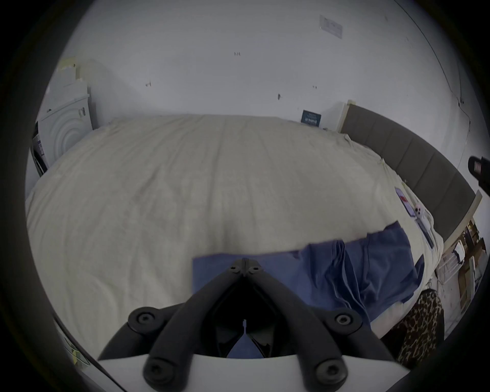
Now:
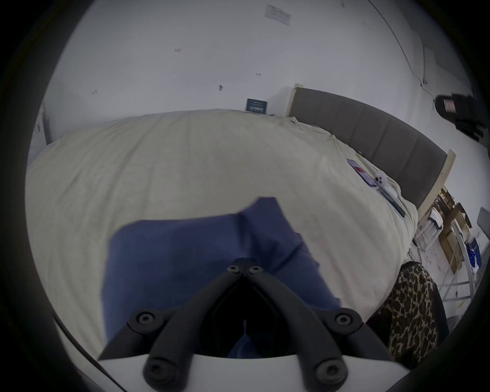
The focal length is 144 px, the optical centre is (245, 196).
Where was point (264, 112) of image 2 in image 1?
[318, 125]
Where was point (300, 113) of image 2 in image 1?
[352, 131]
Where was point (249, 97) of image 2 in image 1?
[305, 109]
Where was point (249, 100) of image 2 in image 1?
[304, 112]
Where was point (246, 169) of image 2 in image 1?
[325, 194]
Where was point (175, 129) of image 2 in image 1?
[249, 139]
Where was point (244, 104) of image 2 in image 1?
[300, 115]
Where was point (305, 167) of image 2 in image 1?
[365, 195]
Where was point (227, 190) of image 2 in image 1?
[317, 214]
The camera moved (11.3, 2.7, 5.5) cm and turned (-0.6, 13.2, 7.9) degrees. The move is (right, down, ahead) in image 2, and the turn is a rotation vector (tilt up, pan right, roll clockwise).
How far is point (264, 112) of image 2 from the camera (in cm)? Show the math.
Same point in image 1: (318, 125)
Lens distortion: too large to triangulate
Estimated depth ≈ 108.1 cm
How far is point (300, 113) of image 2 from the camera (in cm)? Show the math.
Same point in image 1: (352, 131)
Lens distortion: too large to triangulate
Estimated depth ≈ 91.4 cm
